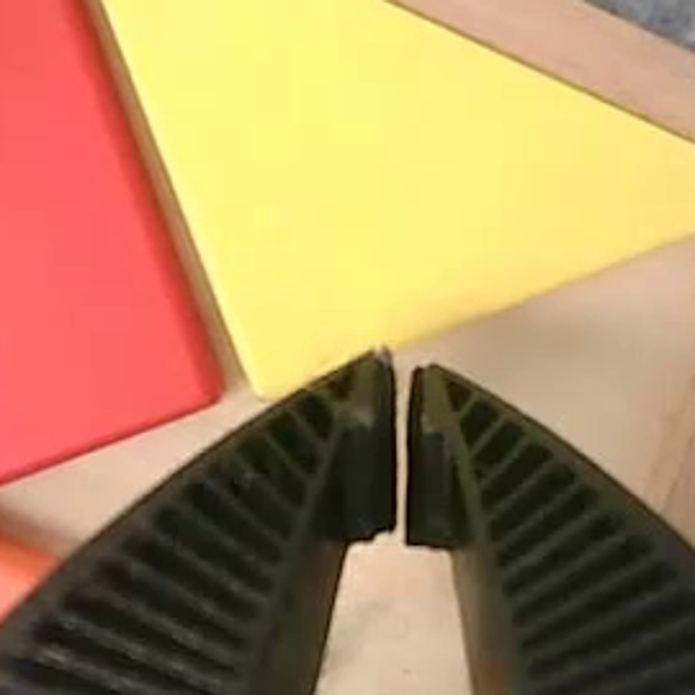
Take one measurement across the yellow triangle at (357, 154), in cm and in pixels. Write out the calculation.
Real span ≈ 4.8 cm
Endpoints: (251, 387), (421, 18)
Span in the image = √((421 − 251)² + (387 − 18)²) = 406 px
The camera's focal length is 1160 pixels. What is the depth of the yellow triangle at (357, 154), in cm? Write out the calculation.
Distance = focal length × real span ÷ span in the image = 1160 × 4.8 ÷ 406 = 13.7 cm
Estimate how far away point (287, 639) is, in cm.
9.4
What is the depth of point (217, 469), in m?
0.104
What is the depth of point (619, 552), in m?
0.097
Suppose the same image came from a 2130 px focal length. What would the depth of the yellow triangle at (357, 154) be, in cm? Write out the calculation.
Distance = focal length × real span ÷ span in the image = 2130 × 4.8 ÷ 406 = 25.2 cm
